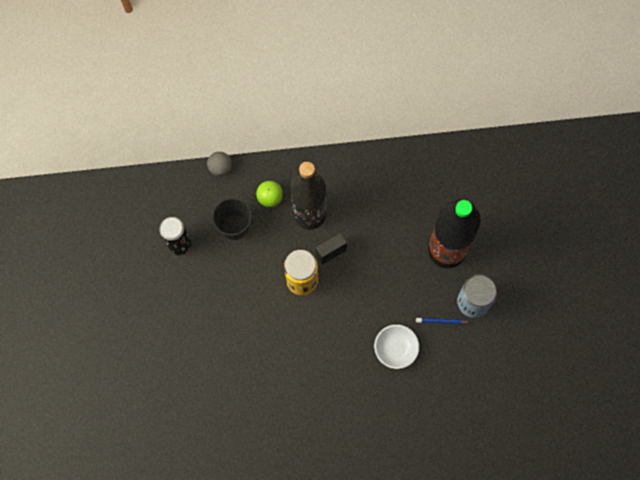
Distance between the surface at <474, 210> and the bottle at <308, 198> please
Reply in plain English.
Around 0.35 metres, point to point.
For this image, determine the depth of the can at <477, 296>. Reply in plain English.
2.20 metres or so.
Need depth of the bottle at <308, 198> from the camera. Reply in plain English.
Roughly 2.17 metres from the viewpoint.
